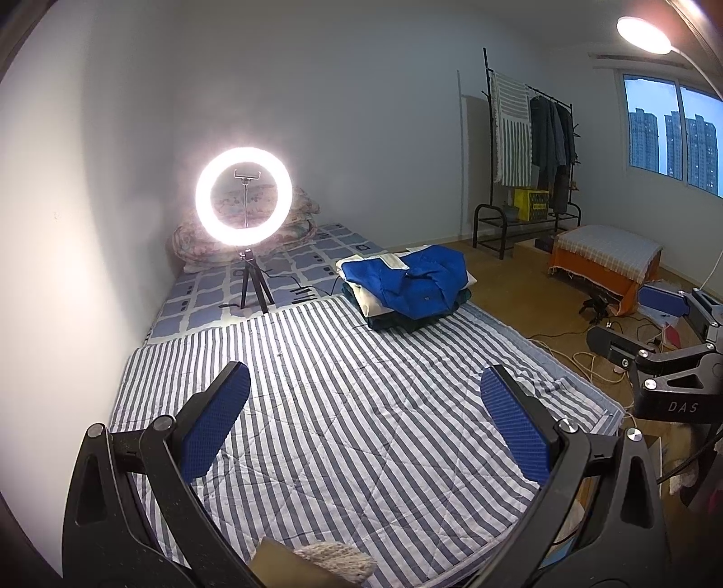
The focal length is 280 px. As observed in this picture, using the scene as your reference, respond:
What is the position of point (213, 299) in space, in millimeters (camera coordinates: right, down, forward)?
(-507, 41, 863)

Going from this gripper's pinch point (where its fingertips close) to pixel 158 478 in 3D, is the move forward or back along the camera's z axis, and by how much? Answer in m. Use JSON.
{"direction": "back", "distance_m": 0.089}

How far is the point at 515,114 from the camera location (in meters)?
1.606

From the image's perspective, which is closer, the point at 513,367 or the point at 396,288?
the point at 513,367

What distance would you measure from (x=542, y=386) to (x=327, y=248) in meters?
1.079

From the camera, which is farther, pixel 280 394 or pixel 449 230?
pixel 449 230

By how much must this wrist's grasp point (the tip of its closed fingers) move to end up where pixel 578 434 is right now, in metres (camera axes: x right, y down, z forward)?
(0.065, 0.009, -0.076)

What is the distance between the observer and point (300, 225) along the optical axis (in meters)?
1.273

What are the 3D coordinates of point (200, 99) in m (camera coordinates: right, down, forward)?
(-0.983, -1.152, 1.202)

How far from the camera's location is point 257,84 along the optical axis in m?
1.312

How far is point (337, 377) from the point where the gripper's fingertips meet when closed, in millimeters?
401

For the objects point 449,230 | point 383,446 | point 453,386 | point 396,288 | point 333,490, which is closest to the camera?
point 333,490

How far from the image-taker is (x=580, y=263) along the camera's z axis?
1308 millimetres

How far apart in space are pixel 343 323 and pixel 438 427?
359mm

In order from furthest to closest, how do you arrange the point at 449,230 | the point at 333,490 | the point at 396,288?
1. the point at 449,230
2. the point at 396,288
3. the point at 333,490

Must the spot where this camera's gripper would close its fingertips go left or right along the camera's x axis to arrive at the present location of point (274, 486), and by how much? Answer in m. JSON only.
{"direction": "left", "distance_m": 0.118}

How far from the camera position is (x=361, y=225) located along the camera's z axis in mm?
1962

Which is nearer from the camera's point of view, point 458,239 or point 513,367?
point 513,367

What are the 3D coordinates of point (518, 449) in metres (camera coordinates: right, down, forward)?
(0.054, 0.055, 0.071)

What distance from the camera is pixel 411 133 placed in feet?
5.984

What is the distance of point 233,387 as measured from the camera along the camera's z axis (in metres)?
0.097

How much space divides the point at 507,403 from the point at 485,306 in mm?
1340

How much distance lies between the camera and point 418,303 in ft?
1.968

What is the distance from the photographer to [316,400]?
453 mm

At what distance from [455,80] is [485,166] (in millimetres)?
828

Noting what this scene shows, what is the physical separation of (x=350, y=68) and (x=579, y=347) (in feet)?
6.888

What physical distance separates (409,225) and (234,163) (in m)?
1.700
